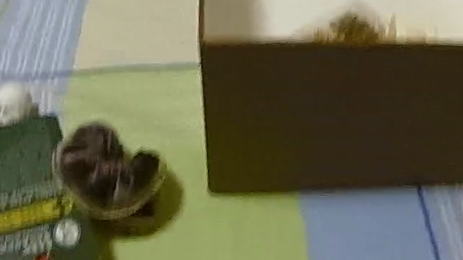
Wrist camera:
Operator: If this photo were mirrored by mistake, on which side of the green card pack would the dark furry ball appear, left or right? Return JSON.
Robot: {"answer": "left"}
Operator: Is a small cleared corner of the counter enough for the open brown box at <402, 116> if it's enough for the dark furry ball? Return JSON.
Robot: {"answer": "no"}
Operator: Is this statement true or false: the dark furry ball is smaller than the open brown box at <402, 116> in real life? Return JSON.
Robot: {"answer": "true"}
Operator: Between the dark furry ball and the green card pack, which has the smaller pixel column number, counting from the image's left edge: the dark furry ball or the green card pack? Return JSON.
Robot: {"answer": "the green card pack"}
